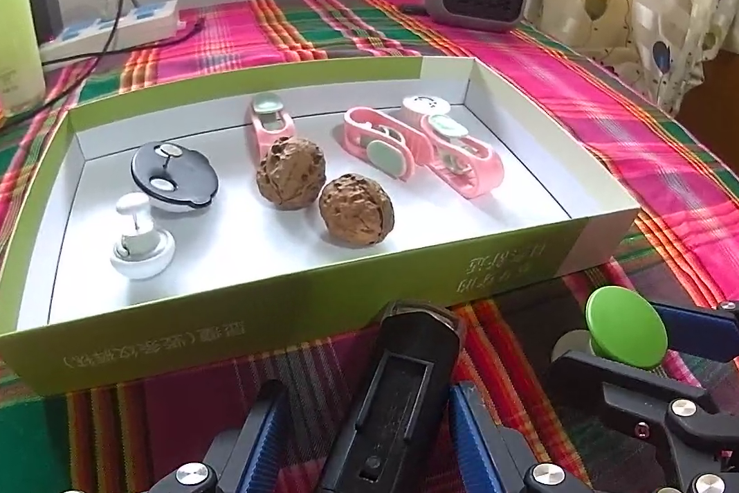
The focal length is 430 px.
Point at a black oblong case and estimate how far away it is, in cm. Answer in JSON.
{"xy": [389, 416], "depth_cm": 10.6}
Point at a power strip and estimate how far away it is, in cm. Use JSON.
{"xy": [127, 26], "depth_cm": 30.6}
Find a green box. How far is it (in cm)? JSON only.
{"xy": [299, 298], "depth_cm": 11.9}
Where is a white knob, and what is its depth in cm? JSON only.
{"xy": [142, 246], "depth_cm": 13.8}
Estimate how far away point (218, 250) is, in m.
0.161
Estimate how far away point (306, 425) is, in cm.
12.3
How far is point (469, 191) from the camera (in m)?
0.190
